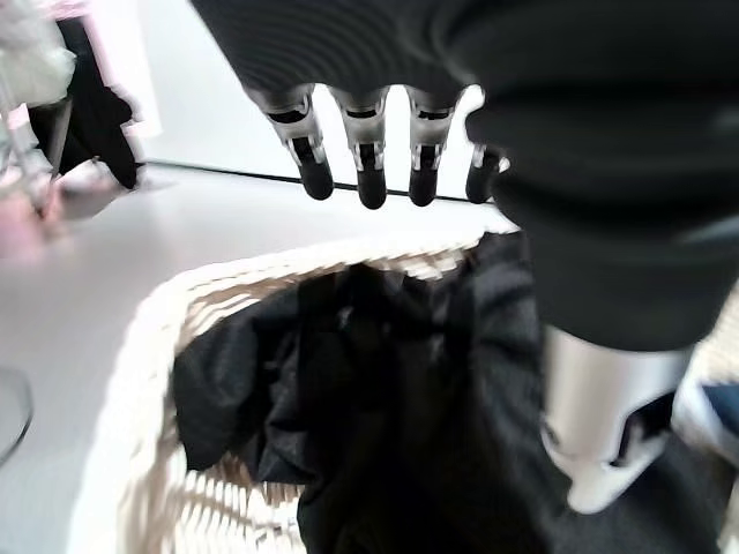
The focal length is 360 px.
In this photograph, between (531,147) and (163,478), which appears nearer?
(531,147)

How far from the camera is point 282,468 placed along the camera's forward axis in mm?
213

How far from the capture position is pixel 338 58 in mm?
74

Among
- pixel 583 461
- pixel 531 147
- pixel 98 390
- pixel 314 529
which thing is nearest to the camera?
pixel 531 147

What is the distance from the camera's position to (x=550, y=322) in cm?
7.7

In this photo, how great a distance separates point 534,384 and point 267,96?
20.7 centimetres

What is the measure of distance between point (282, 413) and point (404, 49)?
202mm

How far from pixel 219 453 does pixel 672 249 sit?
235mm

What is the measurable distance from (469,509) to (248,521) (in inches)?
4.83

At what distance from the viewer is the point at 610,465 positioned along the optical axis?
91 millimetres

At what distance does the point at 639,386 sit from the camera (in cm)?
7.6

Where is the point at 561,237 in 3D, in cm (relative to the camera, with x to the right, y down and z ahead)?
(3.1, -1.0, 6.1)

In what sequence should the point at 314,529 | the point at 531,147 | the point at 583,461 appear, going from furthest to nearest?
the point at 314,529 > the point at 583,461 > the point at 531,147

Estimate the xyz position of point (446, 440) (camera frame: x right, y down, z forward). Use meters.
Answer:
(0.041, 0.084, 0.213)

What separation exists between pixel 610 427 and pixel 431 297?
0.578ft

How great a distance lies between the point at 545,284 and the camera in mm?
71

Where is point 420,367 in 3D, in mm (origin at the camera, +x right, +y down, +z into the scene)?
(28, 46, 237)

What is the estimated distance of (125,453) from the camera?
19.4cm

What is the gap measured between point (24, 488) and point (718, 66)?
1.142 feet

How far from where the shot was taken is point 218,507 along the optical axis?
208mm

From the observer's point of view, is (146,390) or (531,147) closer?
(531,147)

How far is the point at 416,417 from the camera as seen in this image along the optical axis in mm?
219
